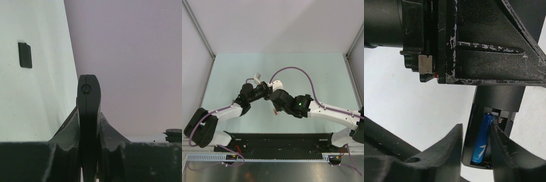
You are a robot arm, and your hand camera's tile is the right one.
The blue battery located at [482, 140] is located 12 mm from the end effector's fingertips.
